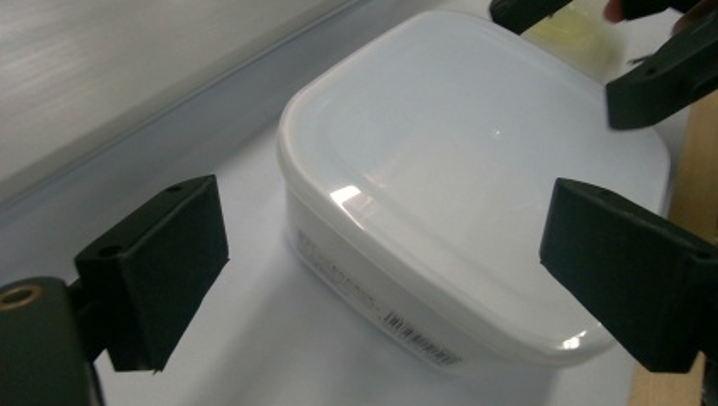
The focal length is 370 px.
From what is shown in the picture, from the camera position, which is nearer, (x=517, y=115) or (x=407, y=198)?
(x=407, y=198)

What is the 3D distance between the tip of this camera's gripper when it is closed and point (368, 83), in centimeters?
4.5

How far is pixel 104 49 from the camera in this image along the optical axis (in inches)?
7.02

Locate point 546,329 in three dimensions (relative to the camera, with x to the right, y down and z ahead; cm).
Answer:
(4.5, 3.1, 8.9)

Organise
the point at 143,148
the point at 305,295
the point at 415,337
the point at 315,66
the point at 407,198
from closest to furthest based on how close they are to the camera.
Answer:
the point at 407,198
the point at 415,337
the point at 305,295
the point at 143,148
the point at 315,66

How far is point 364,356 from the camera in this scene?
0.459ft

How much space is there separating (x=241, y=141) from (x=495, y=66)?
0.12 metres

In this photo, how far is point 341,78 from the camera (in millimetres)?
123

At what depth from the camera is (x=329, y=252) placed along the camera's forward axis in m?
0.13

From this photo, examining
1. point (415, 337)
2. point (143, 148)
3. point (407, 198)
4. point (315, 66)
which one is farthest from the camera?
point (315, 66)

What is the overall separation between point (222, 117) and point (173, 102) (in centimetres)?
2.3

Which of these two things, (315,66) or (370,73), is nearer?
(370,73)

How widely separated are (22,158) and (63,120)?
0.02m

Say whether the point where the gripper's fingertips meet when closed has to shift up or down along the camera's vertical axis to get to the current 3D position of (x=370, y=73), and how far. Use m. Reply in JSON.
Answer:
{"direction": "up", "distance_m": 0.047}

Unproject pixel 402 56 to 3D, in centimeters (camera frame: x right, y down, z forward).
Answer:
(1.6, -5.5, 13.7)

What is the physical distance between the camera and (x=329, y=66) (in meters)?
0.22

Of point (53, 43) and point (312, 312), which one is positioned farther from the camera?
point (53, 43)

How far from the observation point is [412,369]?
5.55 inches

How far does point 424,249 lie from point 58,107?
0.17m

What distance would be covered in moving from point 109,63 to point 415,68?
0.481 ft

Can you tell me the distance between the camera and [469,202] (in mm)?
106

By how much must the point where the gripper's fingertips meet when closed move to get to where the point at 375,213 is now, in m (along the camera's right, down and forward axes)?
(-0.006, 0.001, -0.016)

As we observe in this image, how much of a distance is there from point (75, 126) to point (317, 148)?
0.12 m

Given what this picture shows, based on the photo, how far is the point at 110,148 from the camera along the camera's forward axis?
0.541 ft

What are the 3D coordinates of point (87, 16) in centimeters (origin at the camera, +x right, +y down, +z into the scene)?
(-14.1, -9.7, 18.8)

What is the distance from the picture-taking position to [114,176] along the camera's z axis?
15.9cm

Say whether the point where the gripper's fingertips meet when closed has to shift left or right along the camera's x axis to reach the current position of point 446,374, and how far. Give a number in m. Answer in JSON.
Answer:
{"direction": "right", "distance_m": 0.024}
